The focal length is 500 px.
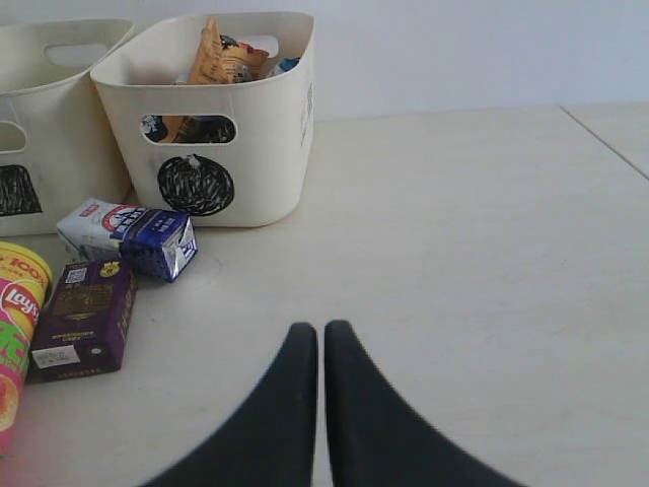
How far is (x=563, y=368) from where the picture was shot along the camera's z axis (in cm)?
33.2

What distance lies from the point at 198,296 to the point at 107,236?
0.086m

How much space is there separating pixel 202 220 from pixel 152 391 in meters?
0.177

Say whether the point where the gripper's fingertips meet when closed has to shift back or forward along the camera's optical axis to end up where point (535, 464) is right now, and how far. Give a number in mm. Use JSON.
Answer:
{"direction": "forward", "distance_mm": 160}

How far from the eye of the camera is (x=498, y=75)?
0.666 meters

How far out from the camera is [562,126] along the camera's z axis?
640 millimetres

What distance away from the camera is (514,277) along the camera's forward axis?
1.339ft

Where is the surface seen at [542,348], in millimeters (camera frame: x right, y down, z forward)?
(150, 87, 347)

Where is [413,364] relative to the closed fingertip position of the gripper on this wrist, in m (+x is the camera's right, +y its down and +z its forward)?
(0.061, 0.064, 0.219)

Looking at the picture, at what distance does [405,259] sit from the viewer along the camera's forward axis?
43.3cm

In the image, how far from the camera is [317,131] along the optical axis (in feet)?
2.176

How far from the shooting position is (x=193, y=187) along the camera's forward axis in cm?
44.4

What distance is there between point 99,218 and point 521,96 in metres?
0.555

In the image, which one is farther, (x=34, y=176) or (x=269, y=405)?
(x=34, y=176)

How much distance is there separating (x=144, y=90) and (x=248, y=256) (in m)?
0.160

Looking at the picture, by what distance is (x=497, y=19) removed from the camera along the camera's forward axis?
2.041ft

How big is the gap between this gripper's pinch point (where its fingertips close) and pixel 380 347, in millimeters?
242

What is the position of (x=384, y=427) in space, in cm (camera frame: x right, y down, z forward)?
(0.9, 3.0, 7.3)

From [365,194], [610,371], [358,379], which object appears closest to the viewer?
[358,379]

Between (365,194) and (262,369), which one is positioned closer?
(262,369)

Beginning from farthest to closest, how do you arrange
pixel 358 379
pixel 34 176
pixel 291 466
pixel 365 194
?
1. pixel 365 194
2. pixel 34 176
3. pixel 358 379
4. pixel 291 466

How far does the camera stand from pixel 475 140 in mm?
618

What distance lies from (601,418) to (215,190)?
13.08 inches

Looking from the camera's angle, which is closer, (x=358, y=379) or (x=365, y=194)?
(x=358, y=379)

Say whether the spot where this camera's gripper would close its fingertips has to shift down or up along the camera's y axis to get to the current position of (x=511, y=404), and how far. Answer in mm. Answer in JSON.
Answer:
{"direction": "down", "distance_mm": 81}

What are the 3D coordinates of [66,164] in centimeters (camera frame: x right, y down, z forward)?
(-22.2, -5.0, 43.5)

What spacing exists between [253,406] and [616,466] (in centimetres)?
28.2
